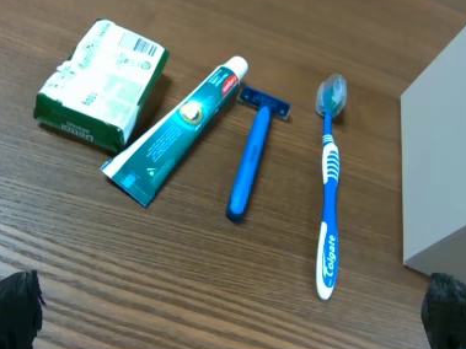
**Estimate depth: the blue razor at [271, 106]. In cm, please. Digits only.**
31.1

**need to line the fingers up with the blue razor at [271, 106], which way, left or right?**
right

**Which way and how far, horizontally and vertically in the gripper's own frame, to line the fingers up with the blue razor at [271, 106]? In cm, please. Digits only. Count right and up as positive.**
[2.8, -3.3]

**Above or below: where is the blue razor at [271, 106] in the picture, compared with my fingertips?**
above

